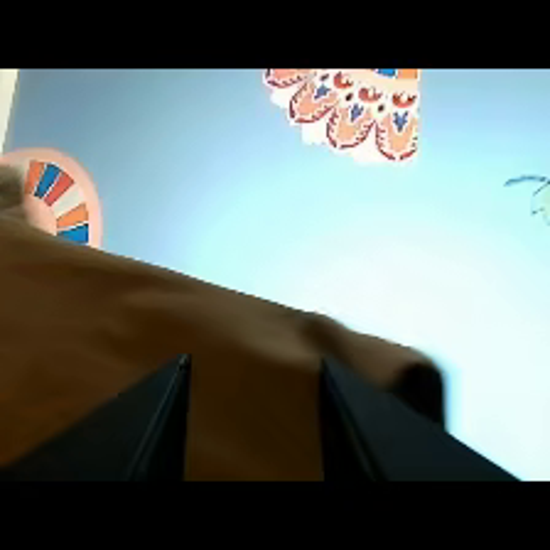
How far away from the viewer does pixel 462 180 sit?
489 mm

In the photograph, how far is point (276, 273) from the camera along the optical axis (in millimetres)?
523

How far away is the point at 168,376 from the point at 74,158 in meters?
0.553

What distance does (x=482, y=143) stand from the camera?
1.618 feet

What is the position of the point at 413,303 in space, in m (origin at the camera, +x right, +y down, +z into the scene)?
(0.148, -0.002, 0.475)

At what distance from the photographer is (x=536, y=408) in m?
0.425

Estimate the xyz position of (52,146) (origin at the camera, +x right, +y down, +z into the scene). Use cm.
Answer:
(-21.6, -18.6, 65.6)

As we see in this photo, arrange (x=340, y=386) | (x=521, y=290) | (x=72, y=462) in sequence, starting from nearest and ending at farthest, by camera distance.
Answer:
(x=72, y=462)
(x=340, y=386)
(x=521, y=290)

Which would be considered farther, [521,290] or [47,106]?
[47,106]

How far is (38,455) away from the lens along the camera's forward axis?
0.105 m

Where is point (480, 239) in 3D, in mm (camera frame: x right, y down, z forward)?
(201, -55, 470)

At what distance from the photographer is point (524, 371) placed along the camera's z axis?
1.421 ft

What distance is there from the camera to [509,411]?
0.429 meters

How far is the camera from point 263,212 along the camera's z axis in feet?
1.777

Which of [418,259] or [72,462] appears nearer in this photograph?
[72,462]

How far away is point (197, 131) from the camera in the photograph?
0.595m

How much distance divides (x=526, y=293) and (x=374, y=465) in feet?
1.301

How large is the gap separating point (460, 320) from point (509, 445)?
4.02 inches

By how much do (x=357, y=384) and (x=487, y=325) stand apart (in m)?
0.352

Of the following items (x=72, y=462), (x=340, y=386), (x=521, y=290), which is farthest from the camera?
(x=521, y=290)

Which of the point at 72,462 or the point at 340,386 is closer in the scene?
the point at 72,462

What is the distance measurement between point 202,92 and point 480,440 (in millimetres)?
439

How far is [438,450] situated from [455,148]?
45.3 centimetres
